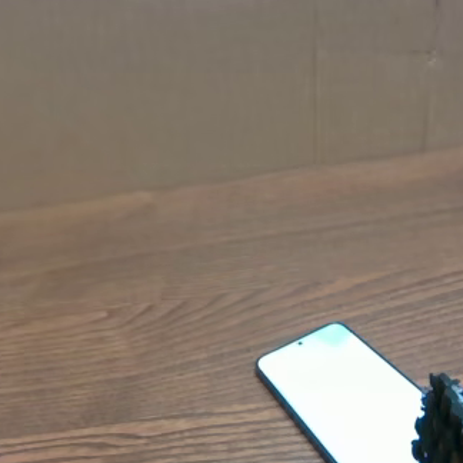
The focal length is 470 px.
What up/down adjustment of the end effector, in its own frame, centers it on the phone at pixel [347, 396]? Down by 140 millimeters.
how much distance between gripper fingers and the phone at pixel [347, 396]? 218 millimeters.
